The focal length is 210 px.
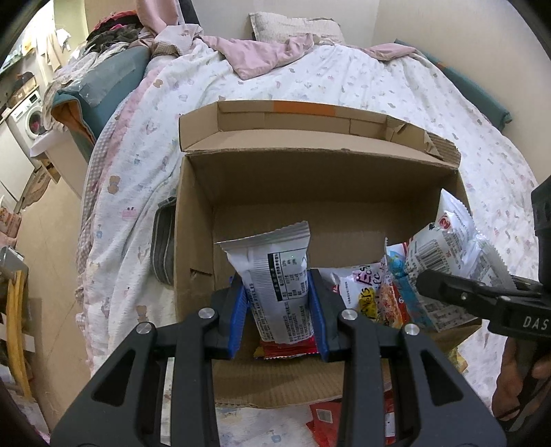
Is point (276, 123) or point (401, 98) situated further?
point (401, 98)

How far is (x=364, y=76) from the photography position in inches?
21.96

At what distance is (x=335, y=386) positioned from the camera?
0.117 m

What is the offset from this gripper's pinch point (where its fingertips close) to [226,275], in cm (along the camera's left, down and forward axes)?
(5.4, 2.4, 8.8)

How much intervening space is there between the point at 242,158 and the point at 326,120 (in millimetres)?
217

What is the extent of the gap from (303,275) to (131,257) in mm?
246

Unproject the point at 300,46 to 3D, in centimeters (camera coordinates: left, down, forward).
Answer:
(-8.7, -65.8, 59.7)

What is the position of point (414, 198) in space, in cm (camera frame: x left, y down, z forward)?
(-19.2, -3.1, 25.1)

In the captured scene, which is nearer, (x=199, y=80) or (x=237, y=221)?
(x=237, y=221)

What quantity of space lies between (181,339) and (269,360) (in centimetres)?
16.5

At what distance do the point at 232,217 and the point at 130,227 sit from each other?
158mm

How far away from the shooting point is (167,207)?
8.37 inches

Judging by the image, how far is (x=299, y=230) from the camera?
0.099 metres

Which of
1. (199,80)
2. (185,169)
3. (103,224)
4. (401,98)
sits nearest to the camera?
(185,169)

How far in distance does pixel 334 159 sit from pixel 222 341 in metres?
0.150

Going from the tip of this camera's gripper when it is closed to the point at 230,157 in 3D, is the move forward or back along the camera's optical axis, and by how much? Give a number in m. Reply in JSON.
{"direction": "forward", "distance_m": 0.022}

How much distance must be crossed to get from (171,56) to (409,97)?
819mm

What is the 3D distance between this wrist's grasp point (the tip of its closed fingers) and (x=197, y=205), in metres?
0.091

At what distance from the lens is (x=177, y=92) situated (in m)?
0.365

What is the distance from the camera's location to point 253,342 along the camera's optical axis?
0.194 metres

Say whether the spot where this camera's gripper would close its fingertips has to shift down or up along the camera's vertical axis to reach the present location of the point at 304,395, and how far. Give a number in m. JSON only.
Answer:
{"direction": "down", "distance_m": 0.088}

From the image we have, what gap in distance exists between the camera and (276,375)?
14.8cm

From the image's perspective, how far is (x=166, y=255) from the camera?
21.1 centimetres

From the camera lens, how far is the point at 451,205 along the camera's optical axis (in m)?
0.115

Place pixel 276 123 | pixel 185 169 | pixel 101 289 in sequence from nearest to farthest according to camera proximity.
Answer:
1. pixel 185 169
2. pixel 101 289
3. pixel 276 123

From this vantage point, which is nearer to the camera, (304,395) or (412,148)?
(304,395)

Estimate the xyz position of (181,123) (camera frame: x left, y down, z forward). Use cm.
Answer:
(7.3, -7.5, 13.9)
